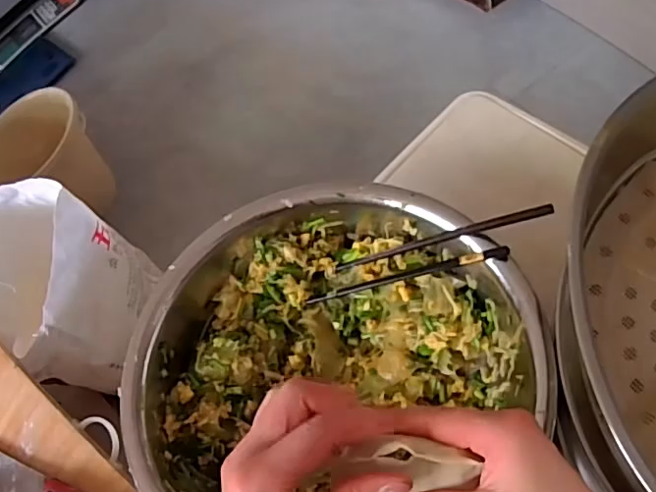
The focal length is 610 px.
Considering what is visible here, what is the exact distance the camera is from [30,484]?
51.6 cm

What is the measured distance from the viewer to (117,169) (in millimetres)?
1296

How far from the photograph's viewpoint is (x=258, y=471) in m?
0.271

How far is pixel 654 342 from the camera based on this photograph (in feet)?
1.107

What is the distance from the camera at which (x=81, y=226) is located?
0.706 meters

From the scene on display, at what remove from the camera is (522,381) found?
437 mm

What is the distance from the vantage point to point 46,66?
153.5cm

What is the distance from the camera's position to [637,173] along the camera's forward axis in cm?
38.8

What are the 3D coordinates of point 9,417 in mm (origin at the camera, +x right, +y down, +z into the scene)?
(-347, 166, 568)

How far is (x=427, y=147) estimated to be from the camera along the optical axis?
2.084 feet
